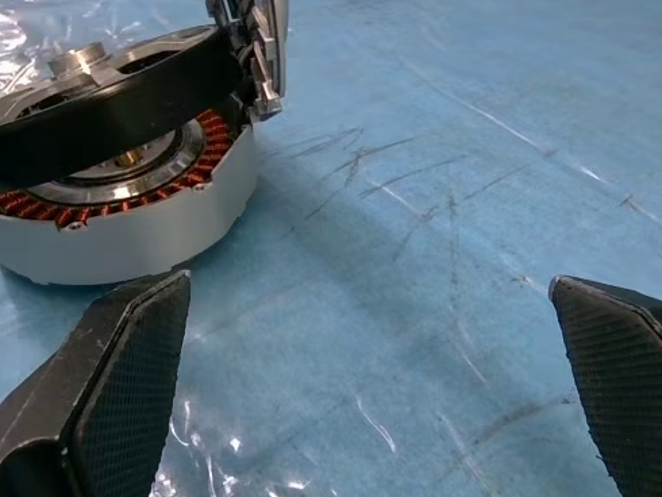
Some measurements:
Question: depth of the motor housing located at (110, 223)
Answer in inches. Format: JSON
Answer: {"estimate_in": 5.6}

Question: depth of point (369, 342)
Answer in inches. Format: JSON
Answer: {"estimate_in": 5.9}

Question: depth of point (385, 359)
Answer in inches. Format: JSON
Answer: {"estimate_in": 5.7}

Question: depth of point (500, 485)
Answer in inches. Format: JSON
Answer: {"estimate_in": 4.8}

